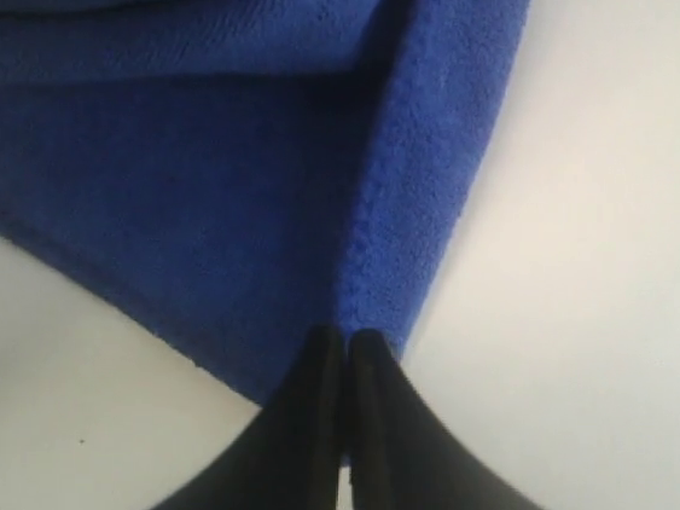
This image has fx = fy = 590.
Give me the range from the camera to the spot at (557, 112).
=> 156 millimeters
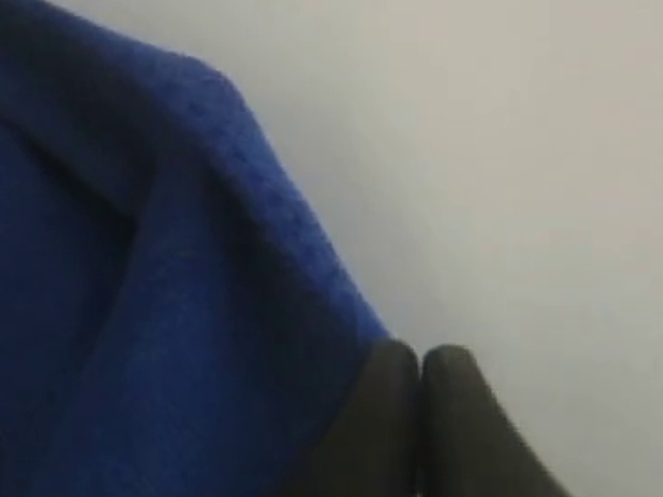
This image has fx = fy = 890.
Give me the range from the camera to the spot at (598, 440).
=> 137 millimeters
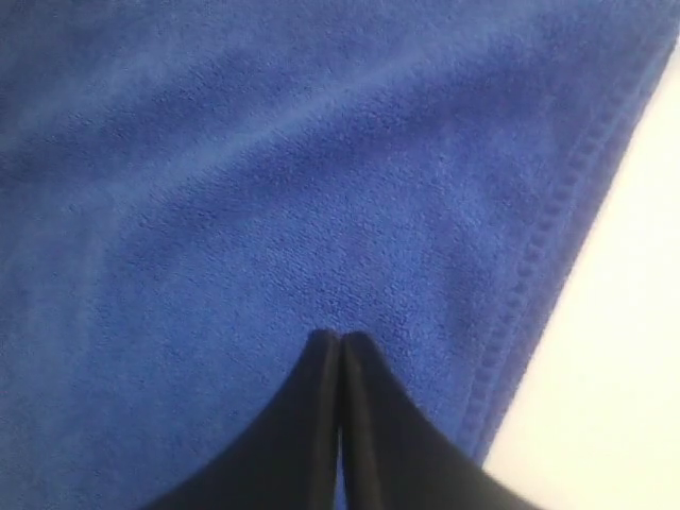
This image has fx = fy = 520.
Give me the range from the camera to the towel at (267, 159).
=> 167 millimeters
